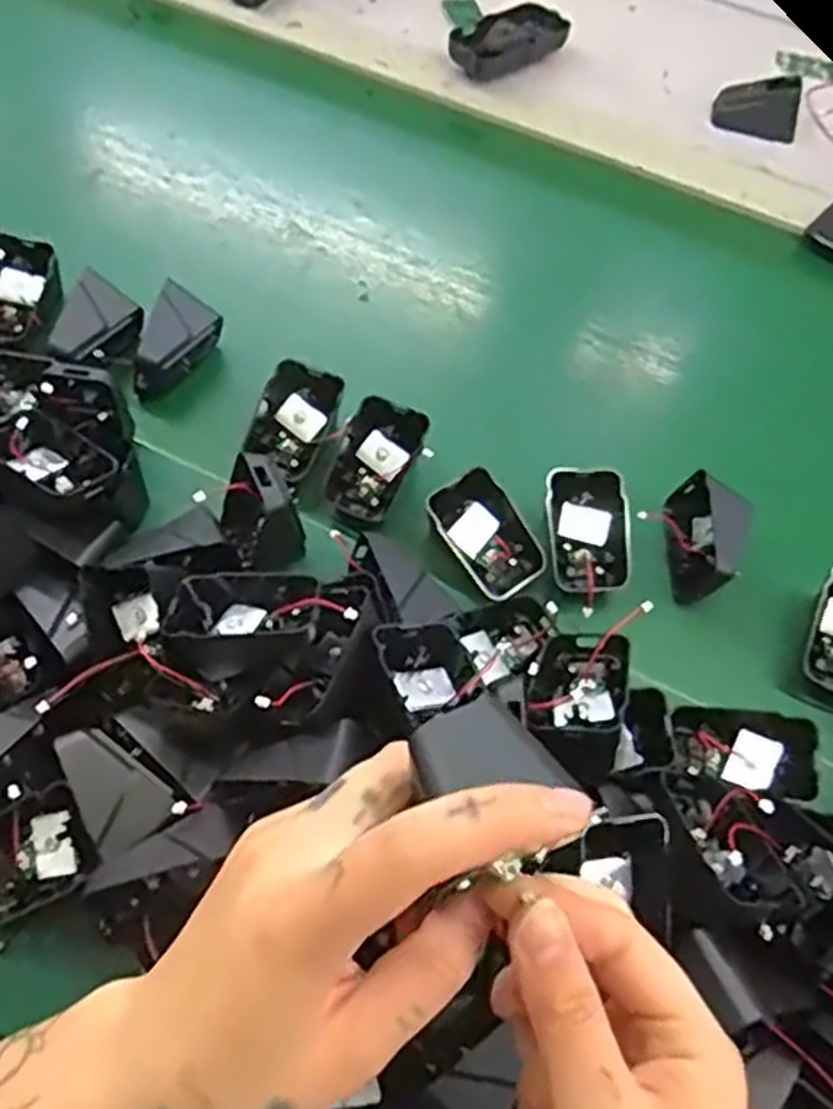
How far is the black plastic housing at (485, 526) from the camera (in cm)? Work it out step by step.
Edges: (451, 482), (522, 591)
Real size ≈ 7.4 cm
Apparent size = sqrt((522 - 451)^2 + (591 - 482)^2) = 130 px
Focal length ≈ 860 px
Depth = focal length * real size / apparent size = 860 * 7.4 / 130 = 49.0 cm
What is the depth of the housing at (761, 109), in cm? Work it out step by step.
Edges: (711, 109), (799, 108)
Real size ≈ 7.3 cm
Apparent size = sqrt((799 - 711)^2 + (109 - 108)^2) = 88 px
Depth = focal length * real size / apparent size = 860 * 7.3 / 88 = 71.3 cm
